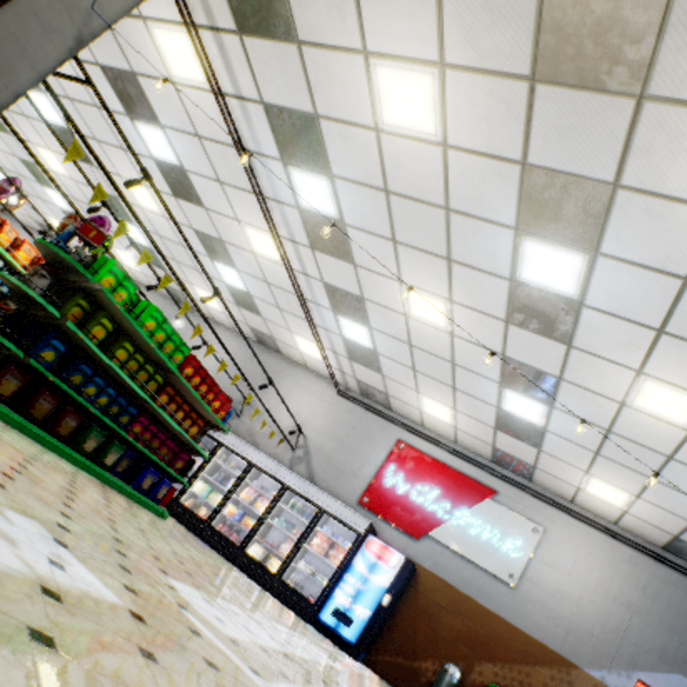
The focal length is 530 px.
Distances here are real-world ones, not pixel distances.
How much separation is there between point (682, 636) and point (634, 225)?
8.34 m

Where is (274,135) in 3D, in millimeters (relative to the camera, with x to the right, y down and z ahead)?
(-966, -2838, 7526)

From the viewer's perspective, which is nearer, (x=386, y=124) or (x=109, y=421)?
(x=386, y=124)

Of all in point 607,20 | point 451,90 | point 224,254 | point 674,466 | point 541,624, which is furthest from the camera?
point 224,254

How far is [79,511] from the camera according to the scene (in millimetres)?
3968

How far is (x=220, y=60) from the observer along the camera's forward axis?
6991 millimetres

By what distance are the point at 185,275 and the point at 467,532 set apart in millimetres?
9511

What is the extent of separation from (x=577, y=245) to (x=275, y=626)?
5415mm

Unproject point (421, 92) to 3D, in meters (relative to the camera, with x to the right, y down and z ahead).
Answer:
(0.78, -2.53, 5.60)

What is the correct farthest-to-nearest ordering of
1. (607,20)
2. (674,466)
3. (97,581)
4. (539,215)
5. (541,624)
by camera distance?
(541,624) > (674,466) > (539,215) > (607,20) > (97,581)

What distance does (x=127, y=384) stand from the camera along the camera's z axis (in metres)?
7.63

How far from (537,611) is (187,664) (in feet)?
32.3

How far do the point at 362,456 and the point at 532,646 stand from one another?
16.9 feet

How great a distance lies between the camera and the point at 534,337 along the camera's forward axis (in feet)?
24.9

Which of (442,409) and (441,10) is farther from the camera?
(442,409)

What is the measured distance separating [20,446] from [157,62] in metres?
5.68

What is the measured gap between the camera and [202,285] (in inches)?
557

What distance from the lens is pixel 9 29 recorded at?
193 inches

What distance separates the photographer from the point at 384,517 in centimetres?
1164

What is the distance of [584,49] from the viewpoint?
14.5ft

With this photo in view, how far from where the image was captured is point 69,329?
21.4ft

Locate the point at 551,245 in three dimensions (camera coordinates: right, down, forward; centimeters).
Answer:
(233, -108, 615)

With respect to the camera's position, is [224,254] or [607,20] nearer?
[607,20]
